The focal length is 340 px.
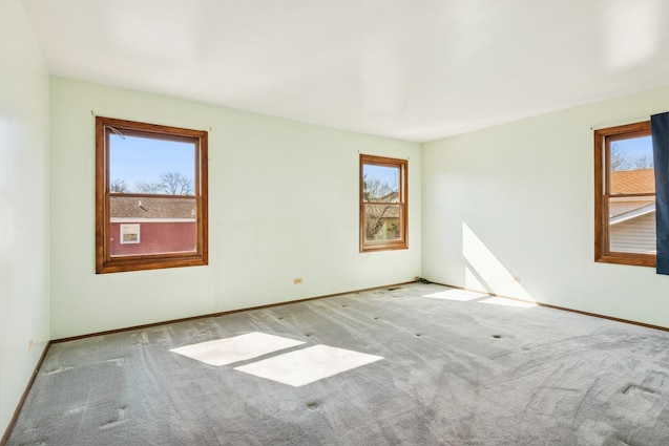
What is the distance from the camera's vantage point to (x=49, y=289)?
3.43 meters

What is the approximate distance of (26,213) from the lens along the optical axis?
2.55 m

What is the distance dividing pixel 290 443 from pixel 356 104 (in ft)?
12.3

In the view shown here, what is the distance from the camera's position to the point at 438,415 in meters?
2.19

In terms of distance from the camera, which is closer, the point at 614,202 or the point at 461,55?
the point at 461,55

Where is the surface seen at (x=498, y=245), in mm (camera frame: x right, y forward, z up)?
(2608, 5434, -352)

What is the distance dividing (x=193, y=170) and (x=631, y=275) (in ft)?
18.1

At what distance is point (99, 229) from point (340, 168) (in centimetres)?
343

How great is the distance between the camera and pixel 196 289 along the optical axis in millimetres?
4282

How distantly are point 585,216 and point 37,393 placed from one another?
592 cm

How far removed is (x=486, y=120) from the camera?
5.13 meters

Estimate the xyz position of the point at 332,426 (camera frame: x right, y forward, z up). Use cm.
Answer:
(-1, 208, -124)

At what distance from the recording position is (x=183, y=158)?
4293 millimetres

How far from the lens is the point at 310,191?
5.29 m

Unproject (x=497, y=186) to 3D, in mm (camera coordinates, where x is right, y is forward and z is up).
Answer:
(2606, 5466, 589)

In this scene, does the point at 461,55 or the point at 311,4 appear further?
the point at 461,55

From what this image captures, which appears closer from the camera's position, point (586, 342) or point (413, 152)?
point (586, 342)

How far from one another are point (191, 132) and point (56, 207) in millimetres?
1626

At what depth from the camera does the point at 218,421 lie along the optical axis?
214cm

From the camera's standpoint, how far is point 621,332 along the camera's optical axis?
3.74 m

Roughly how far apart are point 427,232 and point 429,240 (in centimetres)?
16

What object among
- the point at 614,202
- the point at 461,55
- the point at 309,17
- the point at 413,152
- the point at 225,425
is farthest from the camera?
the point at 413,152

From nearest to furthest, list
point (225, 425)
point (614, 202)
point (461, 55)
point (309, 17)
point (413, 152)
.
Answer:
point (225, 425), point (309, 17), point (461, 55), point (614, 202), point (413, 152)
